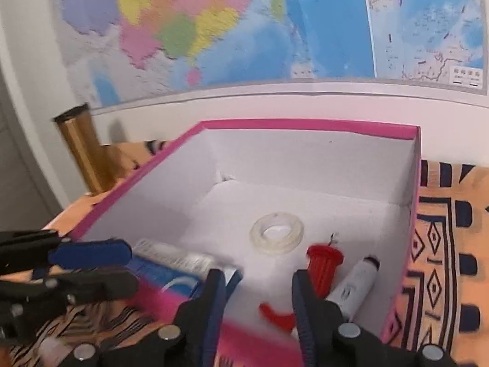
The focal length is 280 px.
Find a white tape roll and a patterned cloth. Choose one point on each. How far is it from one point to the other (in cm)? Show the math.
White tape roll: pixel (269, 245), depth ≈ 30.9 cm
Patterned cloth: pixel (482, 251), depth ≈ 23.3 cm
Gap across the image ≈ 22.9 cm
Depth gap = 30.9 − 23.3 = 7.6 cm
Straight-line distance = √(gap across the image² + depth gap²) = √(22.9² + 7.6²) = 24.1 cm
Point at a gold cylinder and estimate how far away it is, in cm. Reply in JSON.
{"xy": [75, 126], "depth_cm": 45.6}
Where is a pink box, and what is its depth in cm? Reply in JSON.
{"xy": [349, 178], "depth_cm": 32.5}
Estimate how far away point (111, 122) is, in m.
0.620
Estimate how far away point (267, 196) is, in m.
0.385
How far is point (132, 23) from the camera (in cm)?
39.8
